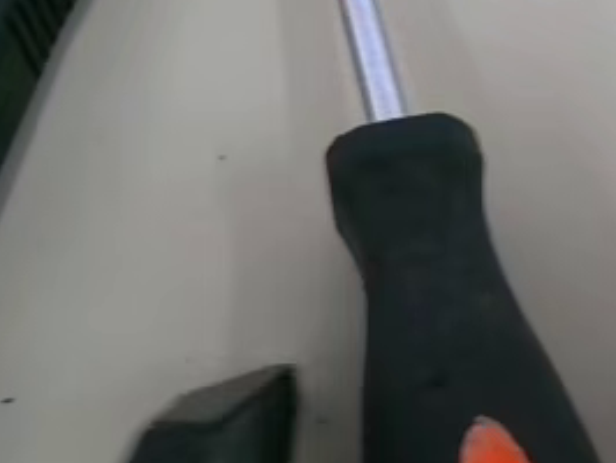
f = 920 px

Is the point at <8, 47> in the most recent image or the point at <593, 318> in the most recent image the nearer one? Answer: point at <593, 318> in the most recent image
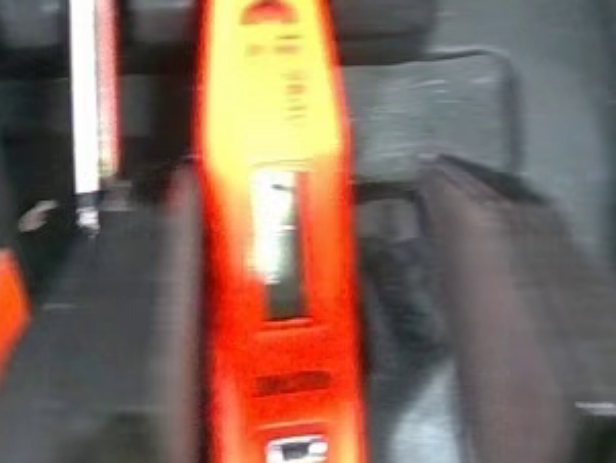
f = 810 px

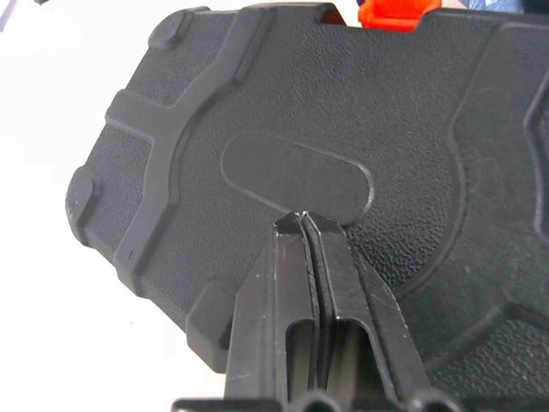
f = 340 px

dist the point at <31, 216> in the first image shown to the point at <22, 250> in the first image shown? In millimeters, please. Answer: 5
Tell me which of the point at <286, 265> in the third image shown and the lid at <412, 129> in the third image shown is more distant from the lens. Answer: lid at <412, 129> in the third image shown
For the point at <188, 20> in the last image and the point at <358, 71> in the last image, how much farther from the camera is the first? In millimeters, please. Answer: 53
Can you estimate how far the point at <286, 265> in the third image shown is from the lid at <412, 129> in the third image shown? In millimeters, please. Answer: 63
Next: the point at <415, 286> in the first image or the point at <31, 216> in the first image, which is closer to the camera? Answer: point at <415, 286> in the first image
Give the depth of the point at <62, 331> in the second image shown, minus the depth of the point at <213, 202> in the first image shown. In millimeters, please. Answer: -50
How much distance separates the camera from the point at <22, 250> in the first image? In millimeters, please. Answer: 120
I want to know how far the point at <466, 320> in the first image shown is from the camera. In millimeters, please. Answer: 89
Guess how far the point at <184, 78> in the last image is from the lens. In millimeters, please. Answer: 156
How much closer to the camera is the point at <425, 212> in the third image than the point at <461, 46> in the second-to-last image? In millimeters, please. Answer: 28
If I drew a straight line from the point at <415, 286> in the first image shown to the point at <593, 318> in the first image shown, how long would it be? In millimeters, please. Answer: 26
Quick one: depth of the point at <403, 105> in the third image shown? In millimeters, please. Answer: 105
